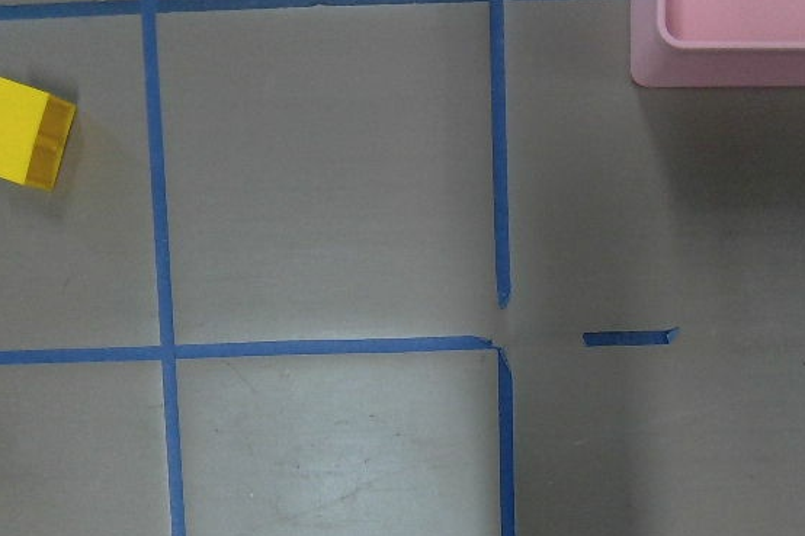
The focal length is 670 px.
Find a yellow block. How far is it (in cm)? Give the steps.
Position in the image: (31, 132)
Edges: (11, 182), (39, 89)
Size in pixels = sqrt((39 - 11)^2 + (182 - 89)^2) = 97 px
Physical size ≈ 6.4 cm
Distance from the camera = focal length * physical size / size in pixels = 670 * 6.4 / 97 = 44.2 cm
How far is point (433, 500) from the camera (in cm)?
48.8
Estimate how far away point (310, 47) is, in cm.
46.5
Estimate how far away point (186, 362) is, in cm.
48.2
